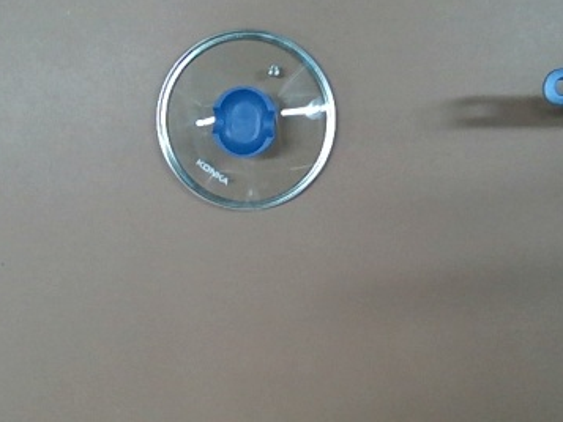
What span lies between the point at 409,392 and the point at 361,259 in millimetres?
155

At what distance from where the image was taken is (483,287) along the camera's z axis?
62.9 centimetres

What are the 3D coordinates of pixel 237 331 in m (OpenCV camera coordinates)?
(-0.046, 0.126, 0.629)

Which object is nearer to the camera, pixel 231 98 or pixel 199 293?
pixel 231 98

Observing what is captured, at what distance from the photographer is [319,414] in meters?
0.64

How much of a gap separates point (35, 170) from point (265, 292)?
26.0 centimetres

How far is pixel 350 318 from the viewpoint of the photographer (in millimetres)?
629

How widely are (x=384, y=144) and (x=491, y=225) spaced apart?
13.8 cm

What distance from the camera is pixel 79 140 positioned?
602 mm

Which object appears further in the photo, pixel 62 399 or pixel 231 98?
pixel 62 399

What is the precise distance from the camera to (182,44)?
594mm

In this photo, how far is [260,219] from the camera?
0.62 meters

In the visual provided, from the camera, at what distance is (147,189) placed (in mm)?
609

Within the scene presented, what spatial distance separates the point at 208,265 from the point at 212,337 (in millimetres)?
77

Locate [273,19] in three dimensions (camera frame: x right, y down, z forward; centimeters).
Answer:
(-0.8, -18.1, 59.4)

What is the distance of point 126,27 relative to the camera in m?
0.59

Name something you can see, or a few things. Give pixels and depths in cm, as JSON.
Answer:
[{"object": "lid", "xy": [246, 120], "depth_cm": 54.4}]

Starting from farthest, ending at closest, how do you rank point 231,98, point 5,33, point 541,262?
point 541,262
point 5,33
point 231,98
